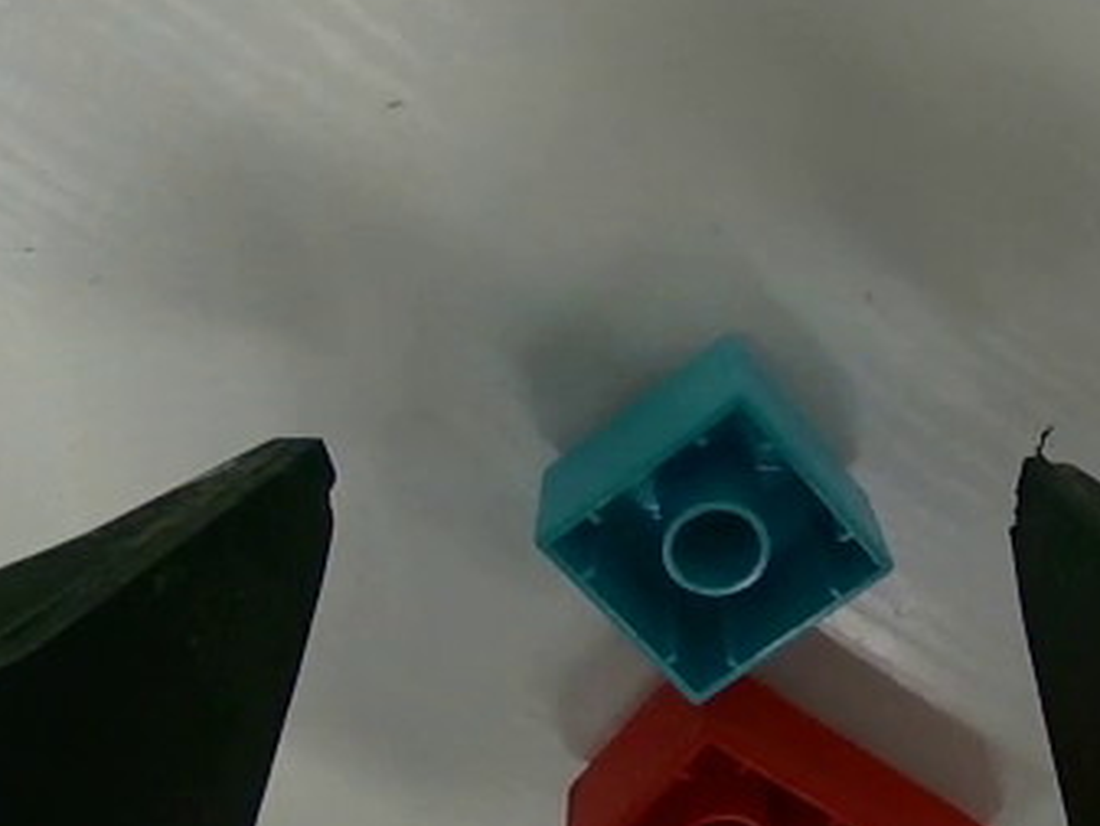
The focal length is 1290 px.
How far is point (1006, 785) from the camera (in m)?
0.20
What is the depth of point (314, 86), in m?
0.15
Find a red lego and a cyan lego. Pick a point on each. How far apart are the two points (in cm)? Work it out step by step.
Red lego: at (732, 824), depth ≈ 17.6 cm
Cyan lego: at (709, 520), depth ≈ 16.2 cm
Difference across the image ≈ 4.4 cm
Depth difference = 17.6 - 16.2 = 1.4 cm
Straight-line distance = √(difference across the image² + depth difference²) = √(4.4² + 1.4²) = 4.6 cm
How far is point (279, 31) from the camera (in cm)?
15.2
